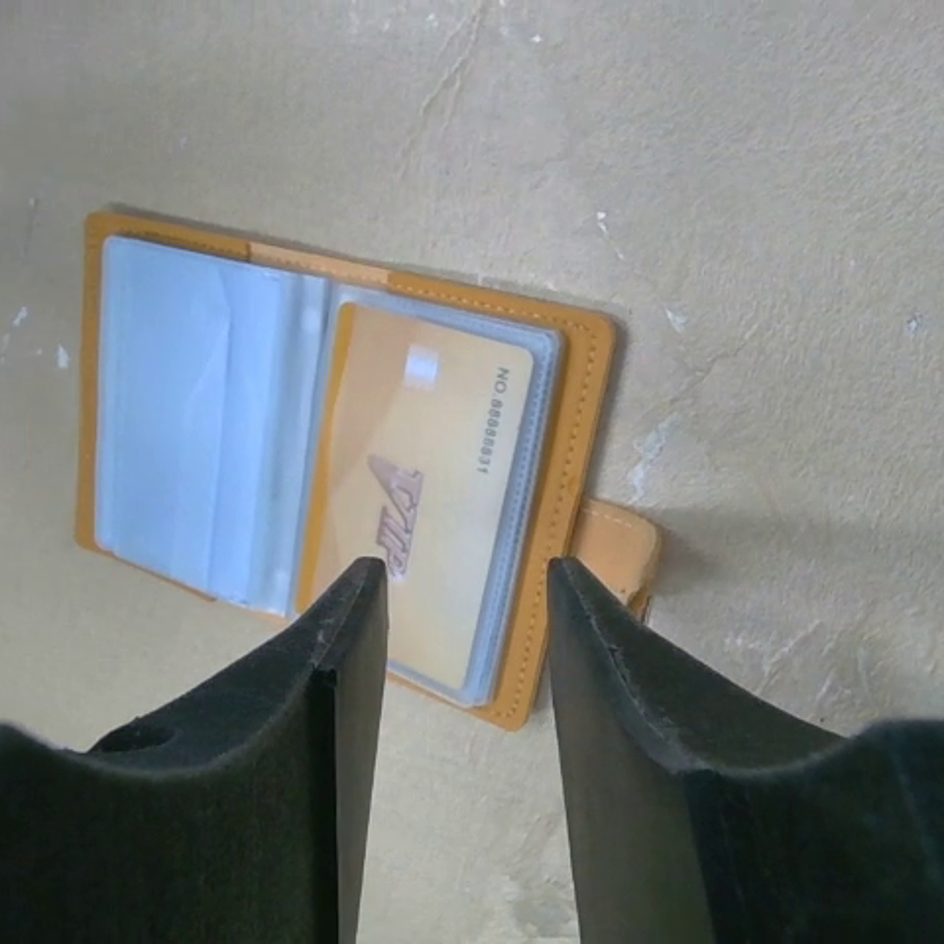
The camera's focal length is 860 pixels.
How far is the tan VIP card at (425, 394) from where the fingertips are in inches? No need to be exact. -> 3 inches.
